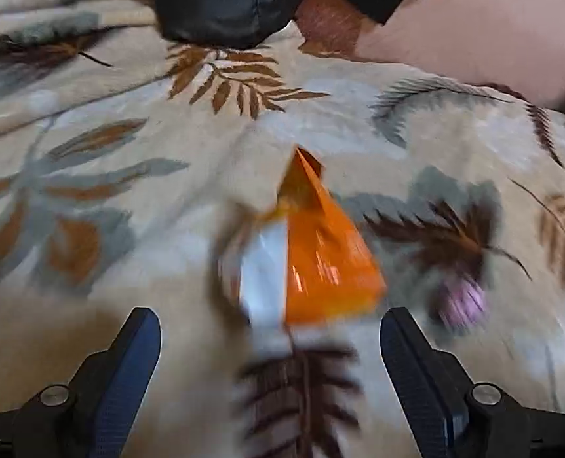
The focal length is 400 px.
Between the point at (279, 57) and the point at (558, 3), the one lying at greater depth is the point at (558, 3).
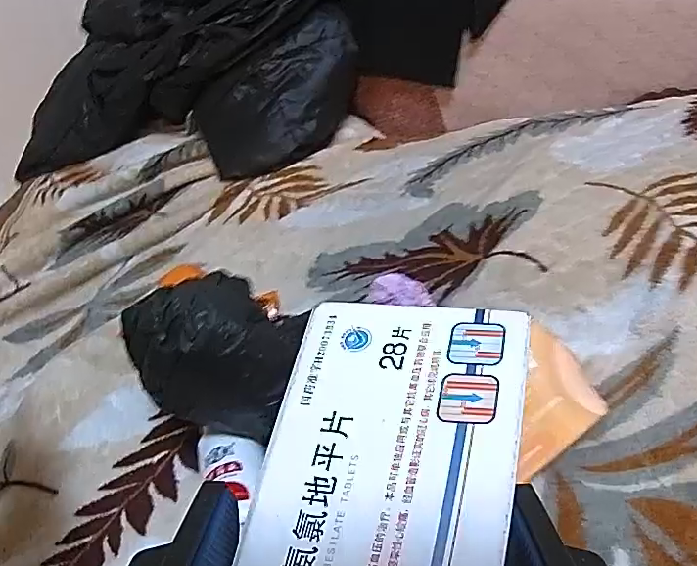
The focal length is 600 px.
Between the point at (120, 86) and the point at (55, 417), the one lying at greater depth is the point at (120, 86).
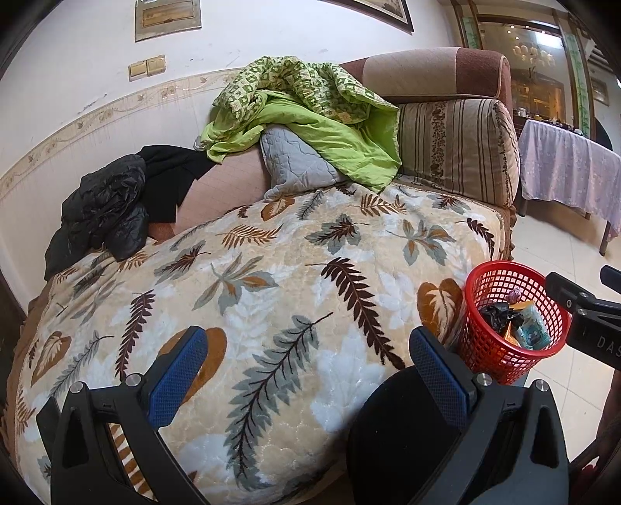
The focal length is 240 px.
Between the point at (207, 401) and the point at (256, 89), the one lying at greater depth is the point at (256, 89).
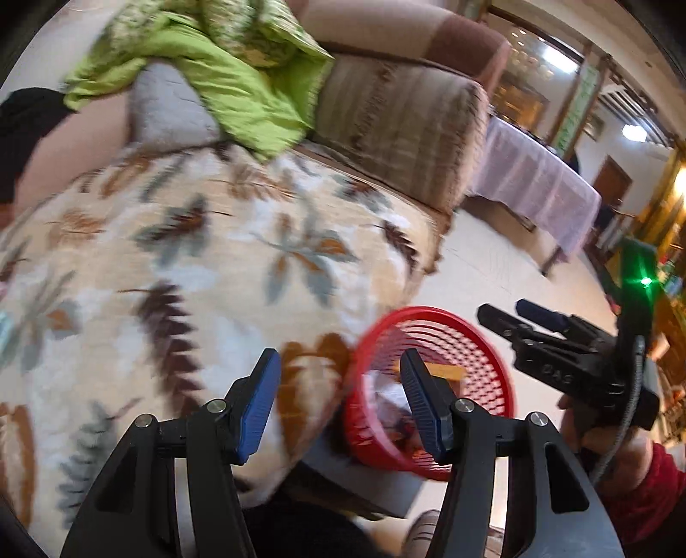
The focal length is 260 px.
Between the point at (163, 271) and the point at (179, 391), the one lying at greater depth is the point at (163, 271).
